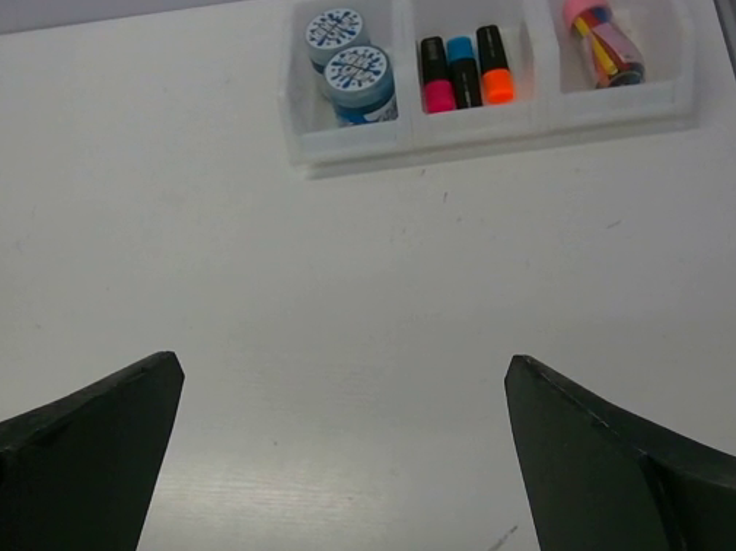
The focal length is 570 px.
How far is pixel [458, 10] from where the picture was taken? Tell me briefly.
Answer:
The depth is 23.9in.
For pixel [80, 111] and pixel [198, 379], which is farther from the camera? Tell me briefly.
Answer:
Pixel [80, 111] is more distant.
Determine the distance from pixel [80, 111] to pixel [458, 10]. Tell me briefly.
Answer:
Close to 18.2in.
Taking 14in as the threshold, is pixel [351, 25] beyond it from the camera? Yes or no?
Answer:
yes
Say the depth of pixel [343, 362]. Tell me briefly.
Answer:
It's about 18.8in away.
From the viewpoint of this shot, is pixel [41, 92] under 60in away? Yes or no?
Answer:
yes
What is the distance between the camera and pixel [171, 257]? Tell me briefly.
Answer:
22.2in.
